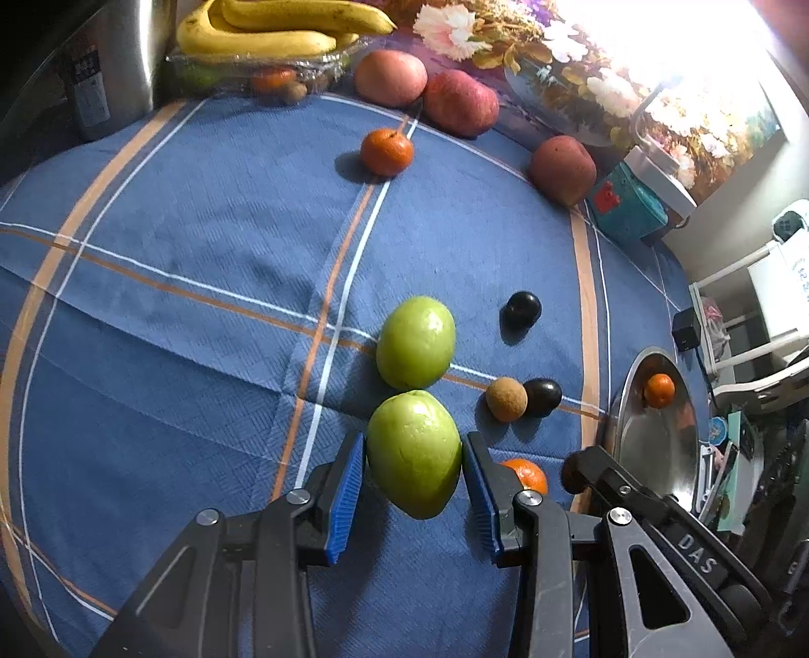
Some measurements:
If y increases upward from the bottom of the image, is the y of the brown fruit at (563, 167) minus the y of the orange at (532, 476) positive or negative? Positive.
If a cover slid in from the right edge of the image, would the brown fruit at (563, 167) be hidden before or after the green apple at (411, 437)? Before.
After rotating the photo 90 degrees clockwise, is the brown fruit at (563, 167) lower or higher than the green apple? Lower.
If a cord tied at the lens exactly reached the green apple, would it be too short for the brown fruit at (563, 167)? Yes.
